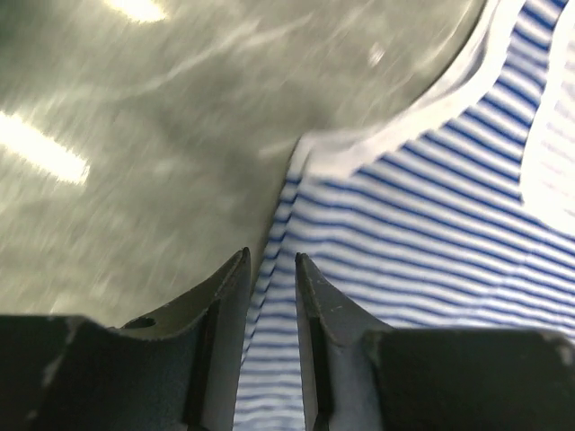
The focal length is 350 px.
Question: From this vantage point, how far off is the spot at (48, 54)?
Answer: 11.6 centimeters

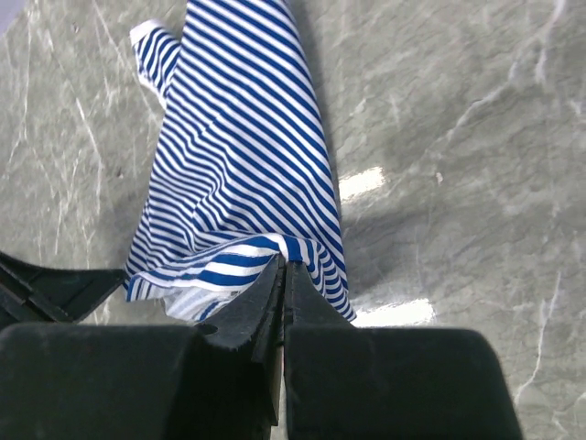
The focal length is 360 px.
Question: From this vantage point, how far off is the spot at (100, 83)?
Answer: 43.8 centimeters

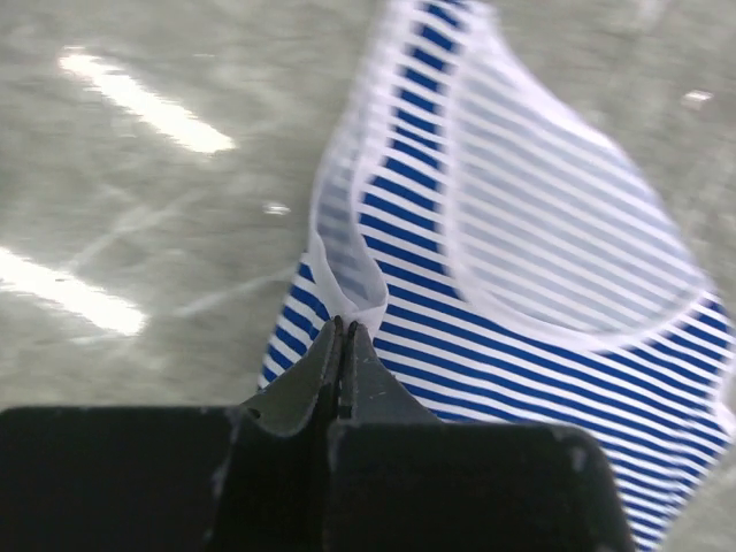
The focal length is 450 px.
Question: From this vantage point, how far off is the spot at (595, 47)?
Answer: 23.8 centimeters

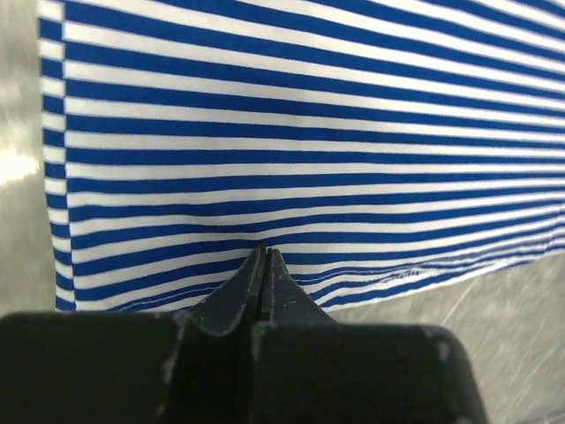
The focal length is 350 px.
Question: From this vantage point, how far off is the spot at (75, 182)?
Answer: 11.0 centimeters

